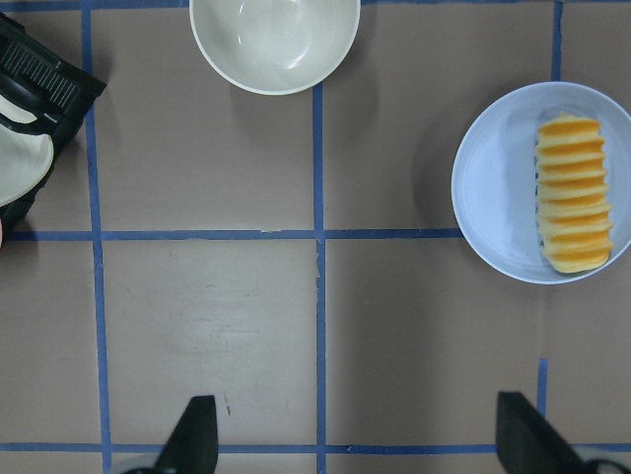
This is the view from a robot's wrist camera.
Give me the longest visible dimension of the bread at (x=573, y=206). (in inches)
Roughly 5.9 inches
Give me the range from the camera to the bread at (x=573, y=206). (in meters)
Roughly 0.432 meters
